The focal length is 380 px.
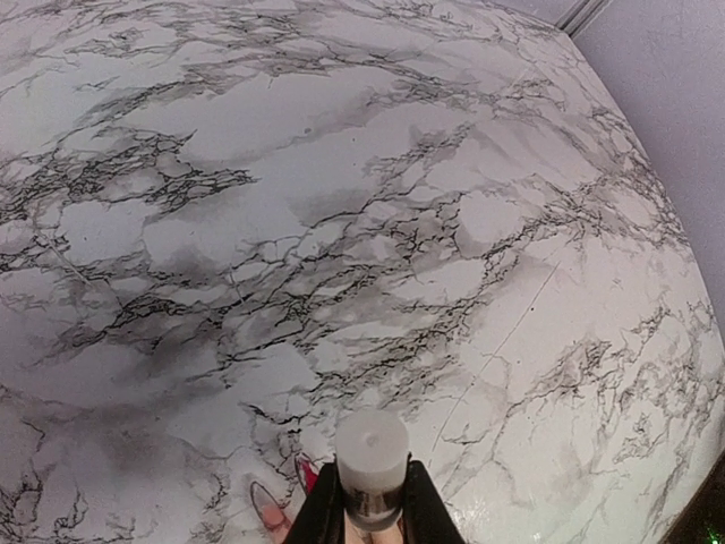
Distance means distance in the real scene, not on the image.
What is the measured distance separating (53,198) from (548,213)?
37.4 centimetres

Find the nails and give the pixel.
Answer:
(306, 472)

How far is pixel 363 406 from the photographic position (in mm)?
200

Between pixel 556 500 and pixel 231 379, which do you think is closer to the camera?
pixel 231 379

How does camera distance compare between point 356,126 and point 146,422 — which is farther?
point 356,126

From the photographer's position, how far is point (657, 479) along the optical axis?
0.840ft

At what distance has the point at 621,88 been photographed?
49.9 cm

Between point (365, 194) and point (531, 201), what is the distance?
153 millimetres

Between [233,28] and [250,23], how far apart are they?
0.060ft

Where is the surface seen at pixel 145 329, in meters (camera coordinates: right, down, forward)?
(-0.117, 0.026, 0.175)

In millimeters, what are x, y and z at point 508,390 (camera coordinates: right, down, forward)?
(91, 73, 233)

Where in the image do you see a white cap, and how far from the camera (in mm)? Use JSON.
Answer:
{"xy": [372, 444], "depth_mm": 71}

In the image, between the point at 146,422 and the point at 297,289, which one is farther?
the point at 297,289

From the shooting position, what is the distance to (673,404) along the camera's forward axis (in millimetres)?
294

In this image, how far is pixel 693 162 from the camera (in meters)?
0.420

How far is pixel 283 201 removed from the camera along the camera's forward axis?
226 millimetres

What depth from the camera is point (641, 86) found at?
46.6cm

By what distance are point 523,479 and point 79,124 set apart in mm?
383

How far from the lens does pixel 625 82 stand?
0.489 meters
